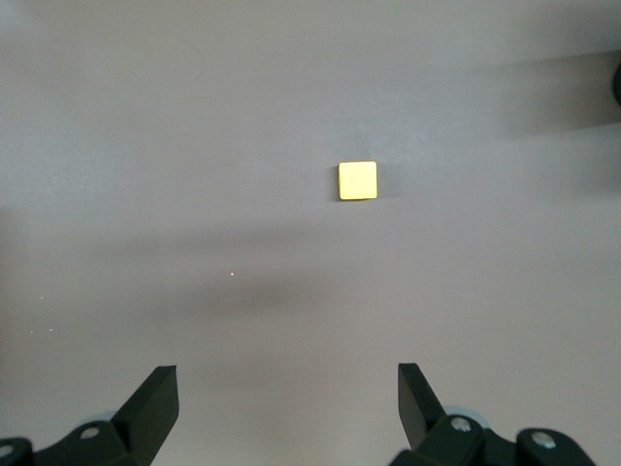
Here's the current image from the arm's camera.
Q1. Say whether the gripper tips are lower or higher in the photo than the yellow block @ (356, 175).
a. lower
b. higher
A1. a

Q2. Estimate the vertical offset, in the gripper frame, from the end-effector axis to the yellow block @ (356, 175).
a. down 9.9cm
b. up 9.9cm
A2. b

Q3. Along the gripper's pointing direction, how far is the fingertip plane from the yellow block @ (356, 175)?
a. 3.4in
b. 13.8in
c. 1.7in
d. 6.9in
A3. b

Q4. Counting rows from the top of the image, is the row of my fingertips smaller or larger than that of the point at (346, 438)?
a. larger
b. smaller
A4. b

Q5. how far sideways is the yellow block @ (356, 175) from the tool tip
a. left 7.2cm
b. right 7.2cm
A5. b

